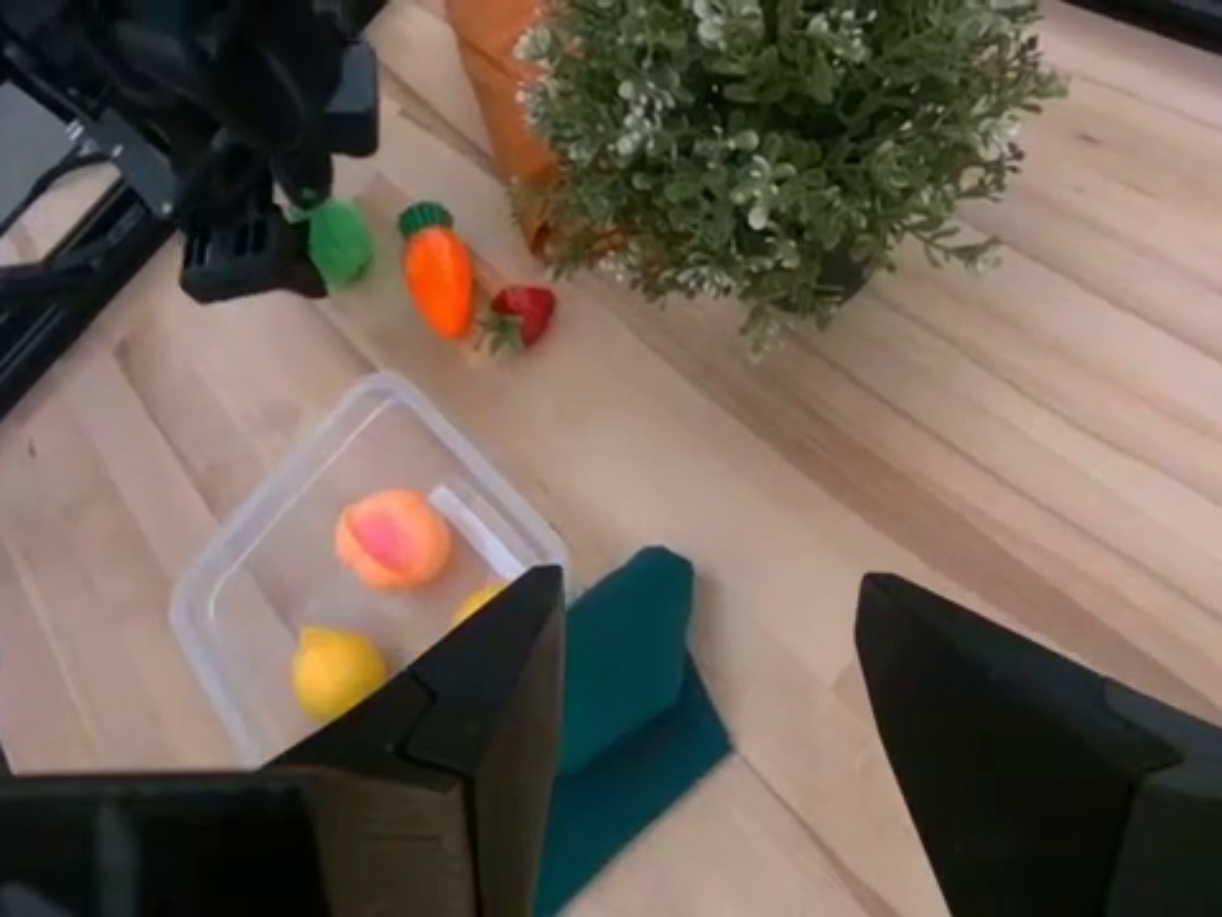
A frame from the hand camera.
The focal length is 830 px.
**Question:** Any idea how wide the carrot is in centimetres?
**Answer:** 3.9 cm

**Question:** Please compute the straight-line distance between the carrot near <439, 278> and the bushy green potted plant near <777, 131>. Report lengths in centimetres.
**Answer:** 25.4 cm

**Question:** What's the depth to the bushy green potted plant in centimetres?
**Answer:** 27.4 cm

